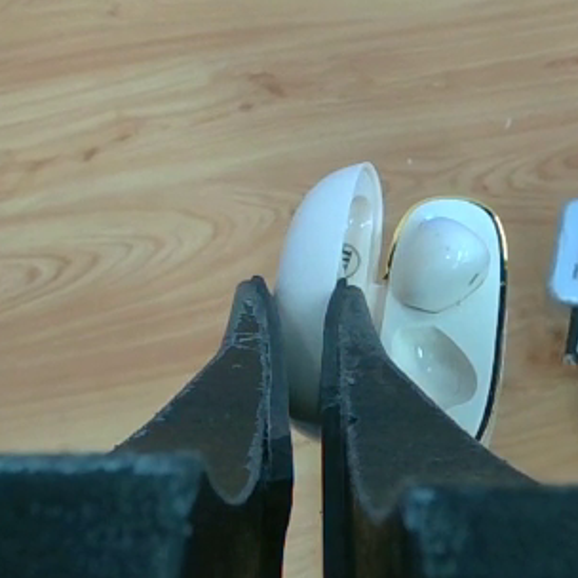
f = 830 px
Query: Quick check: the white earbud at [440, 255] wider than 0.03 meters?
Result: No.
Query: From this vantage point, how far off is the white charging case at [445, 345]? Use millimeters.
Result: 147 millimeters.
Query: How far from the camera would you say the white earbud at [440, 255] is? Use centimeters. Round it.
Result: 15 centimeters.
